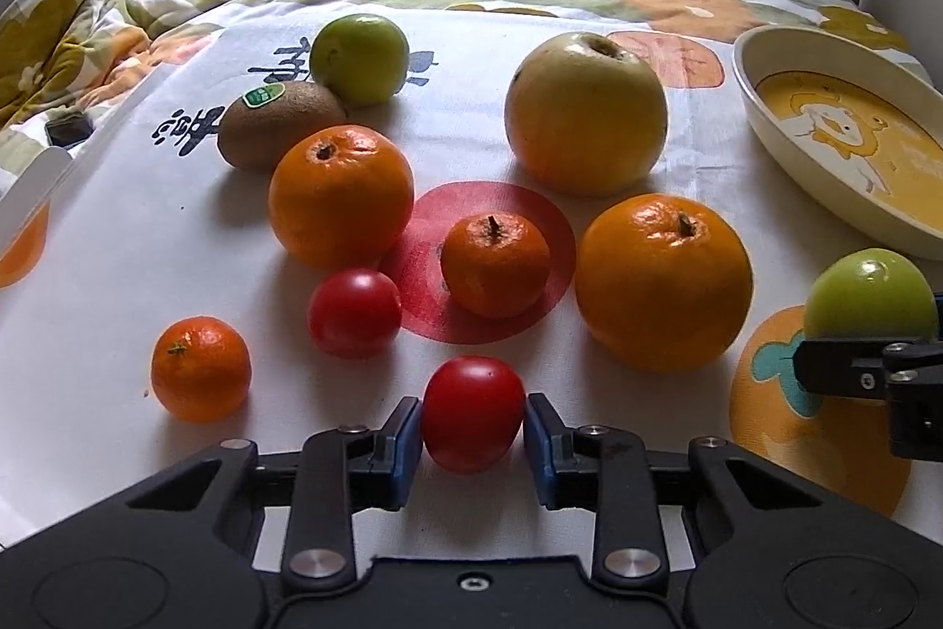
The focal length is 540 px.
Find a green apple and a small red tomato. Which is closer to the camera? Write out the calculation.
Green apple: at (359, 58), depth ~ 24.6 cm
Small red tomato: at (474, 397), depth ~ 13.6 cm
Compare the depths: 13.6 < 24.6
Closer to the camera: small red tomato
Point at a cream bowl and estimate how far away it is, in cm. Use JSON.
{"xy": [764, 51], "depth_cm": 26.9}
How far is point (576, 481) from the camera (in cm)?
10.0
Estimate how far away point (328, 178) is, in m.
0.179
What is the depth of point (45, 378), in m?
0.177
